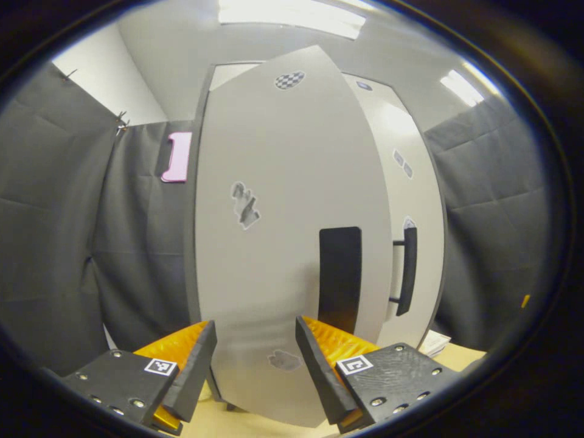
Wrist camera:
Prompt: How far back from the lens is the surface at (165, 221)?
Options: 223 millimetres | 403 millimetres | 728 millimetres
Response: 728 millimetres

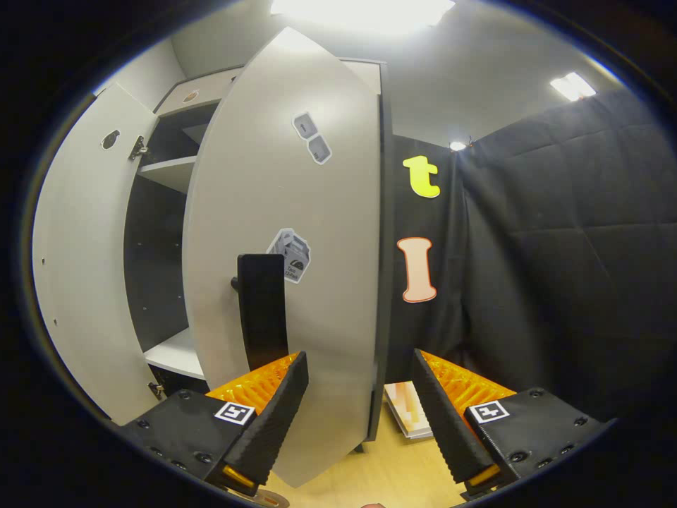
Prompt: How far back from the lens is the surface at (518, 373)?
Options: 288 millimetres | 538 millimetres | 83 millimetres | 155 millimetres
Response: 538 millimetres

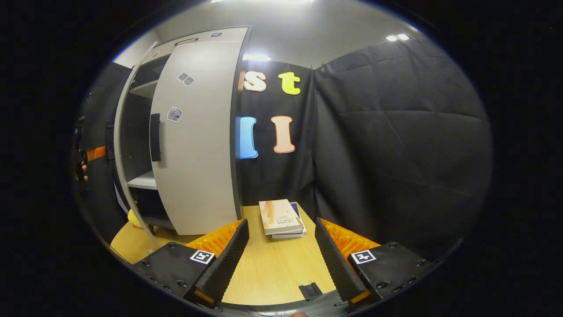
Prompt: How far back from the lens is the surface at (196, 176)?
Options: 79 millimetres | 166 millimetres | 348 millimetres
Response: 348 millimetres

